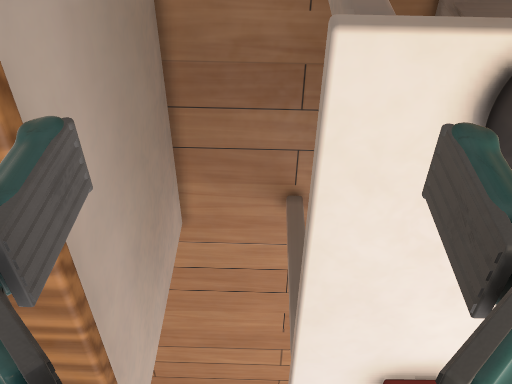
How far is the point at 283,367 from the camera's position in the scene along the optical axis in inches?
84.28

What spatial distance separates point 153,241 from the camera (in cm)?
113.6

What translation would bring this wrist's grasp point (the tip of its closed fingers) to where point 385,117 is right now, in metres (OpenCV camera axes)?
(0.111, -0.054, 0.281)

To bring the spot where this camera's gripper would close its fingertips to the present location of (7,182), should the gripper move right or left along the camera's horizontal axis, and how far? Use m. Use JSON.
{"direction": "left", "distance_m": 0.055}

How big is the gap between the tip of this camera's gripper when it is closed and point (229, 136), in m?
1.206

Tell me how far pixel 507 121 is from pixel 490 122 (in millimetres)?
12

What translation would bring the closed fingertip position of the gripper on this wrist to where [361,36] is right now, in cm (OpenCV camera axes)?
(8.0, -10.8, 23.4)

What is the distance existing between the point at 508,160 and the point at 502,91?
68mm

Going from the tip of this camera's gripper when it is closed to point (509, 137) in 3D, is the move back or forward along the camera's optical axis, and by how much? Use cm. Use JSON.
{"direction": "forward", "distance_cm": 26.0}

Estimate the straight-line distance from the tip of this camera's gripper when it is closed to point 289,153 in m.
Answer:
1.236

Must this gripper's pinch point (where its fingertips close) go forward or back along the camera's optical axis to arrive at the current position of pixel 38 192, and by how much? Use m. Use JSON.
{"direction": "back", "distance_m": 0.026}

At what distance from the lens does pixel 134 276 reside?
3.186 feet

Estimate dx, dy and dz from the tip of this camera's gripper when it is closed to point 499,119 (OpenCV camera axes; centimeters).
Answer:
(19.4, -4.7, 25.1)

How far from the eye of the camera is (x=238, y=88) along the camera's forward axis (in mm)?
1233

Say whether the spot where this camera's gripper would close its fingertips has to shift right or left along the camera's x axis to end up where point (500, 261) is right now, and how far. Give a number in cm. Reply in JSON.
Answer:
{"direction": "right", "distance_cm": 4.8}

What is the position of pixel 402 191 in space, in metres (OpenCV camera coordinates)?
(0.142, 0.000, 0.471)

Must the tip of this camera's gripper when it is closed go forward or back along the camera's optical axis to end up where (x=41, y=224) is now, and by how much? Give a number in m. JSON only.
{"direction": "back", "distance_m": 0.024}

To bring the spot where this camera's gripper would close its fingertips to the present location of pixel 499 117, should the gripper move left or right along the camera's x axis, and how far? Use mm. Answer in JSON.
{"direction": "right", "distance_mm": 194}

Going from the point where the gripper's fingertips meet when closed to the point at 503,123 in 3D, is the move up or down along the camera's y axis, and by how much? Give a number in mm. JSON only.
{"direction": "up", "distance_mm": 44}
